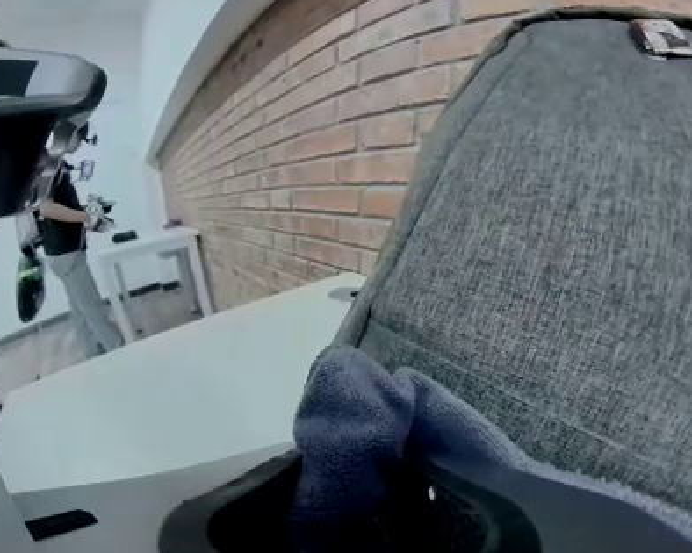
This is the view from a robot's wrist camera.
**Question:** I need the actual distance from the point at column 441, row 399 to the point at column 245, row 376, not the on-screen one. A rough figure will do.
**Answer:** 213 millimeters

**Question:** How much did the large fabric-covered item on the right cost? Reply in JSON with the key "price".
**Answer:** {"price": "can't tell from the photo"}

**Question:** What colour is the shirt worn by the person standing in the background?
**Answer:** Black

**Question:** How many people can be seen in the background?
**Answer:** One person can be seen in the background.

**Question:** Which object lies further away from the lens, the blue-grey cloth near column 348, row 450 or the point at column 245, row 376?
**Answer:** the point at column 245, row 376

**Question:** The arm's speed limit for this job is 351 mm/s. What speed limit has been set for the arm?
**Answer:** 351 mm/s

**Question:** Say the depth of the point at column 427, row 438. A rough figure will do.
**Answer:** 78 millimeters

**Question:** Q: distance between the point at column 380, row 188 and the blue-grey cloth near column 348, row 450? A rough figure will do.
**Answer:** 441 millimeters

